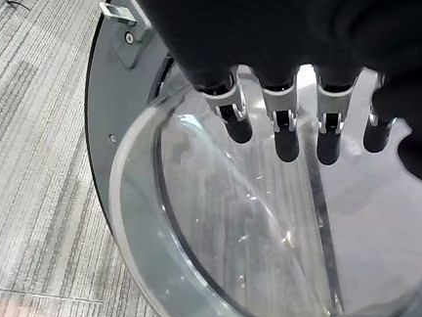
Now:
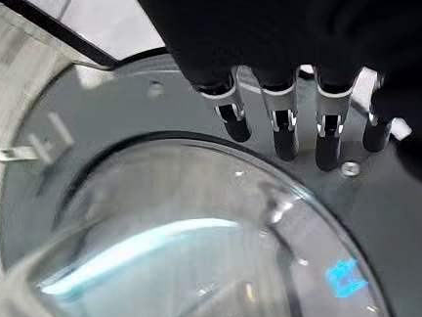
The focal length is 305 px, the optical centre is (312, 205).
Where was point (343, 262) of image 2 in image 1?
out of view
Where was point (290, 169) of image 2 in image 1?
hidden
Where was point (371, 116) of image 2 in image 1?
on the gripper
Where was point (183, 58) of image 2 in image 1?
on the gripper
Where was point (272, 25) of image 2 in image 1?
on the gripper
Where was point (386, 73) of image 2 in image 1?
on the gripper
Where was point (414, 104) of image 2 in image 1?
on the gripper
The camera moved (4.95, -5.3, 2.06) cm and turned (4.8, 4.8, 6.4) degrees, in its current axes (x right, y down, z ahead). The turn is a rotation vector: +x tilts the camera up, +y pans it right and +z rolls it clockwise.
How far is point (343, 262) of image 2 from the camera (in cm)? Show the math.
Match in image 1: out of view, so can't triangulate
Depth ≈ 20.5 cm
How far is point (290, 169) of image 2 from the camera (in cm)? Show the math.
Match in image 1: hidden, so can't triangulate
Depth ≈ 19.6 cm
